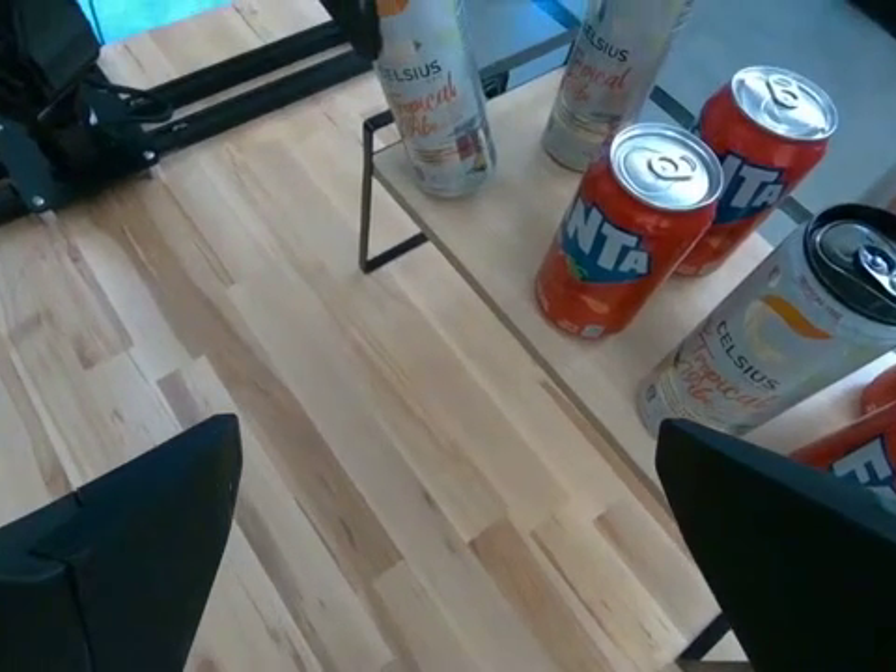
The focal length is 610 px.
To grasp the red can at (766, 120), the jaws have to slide right.
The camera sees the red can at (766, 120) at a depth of 0.303 metres.
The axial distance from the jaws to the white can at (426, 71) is 0.264 metres.
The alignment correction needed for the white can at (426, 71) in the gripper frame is 0.001 metres to the left and 0.075 metres up.
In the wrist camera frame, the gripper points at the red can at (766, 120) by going up.
